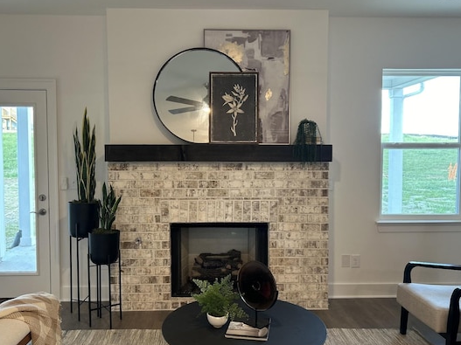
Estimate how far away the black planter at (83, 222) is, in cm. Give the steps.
Edge pixels: (83, 201), (83, 238)
Real size ≈ 31.0 cm
Size in the image = 238 − 201 = 37 px
Focal length ≈ 370 px
Depth = focal length × real size ÷ size in the image = 370 × 31.0 ÷ 37 = 310.0 cm
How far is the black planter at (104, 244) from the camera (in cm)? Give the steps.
Edge pixels: (101, 229), (101, 265)
Real size ≈ 29.6 cm
Size in the image = 265 − 229 = 36 px
Depth = focal length × real size ÷ size in the image = 370 × 29.6 ÷ 36 = 304.2 cm
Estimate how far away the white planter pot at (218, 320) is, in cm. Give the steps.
Edge pixels: (206, 317), (228, 319)
Real size ≈ 12.0 cm
Size in the image = √((228 − 206)² + (319 − 317)²) = 22 px
Depth = focal length × real size ÷ size in the image = 370 × 12.0 ÷ 22 = 201.8 cm
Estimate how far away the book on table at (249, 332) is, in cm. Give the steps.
Edge pixels: (225, 330), (269, 331)
Real size ≈ 23.5 cm
Size in the image = √((269 − 225)² + (331 − 330)²) = 44 px
Depth = focal length × real size ÷ size in the image = 370 × 23.5 ÷ 44 = 197.6 cm
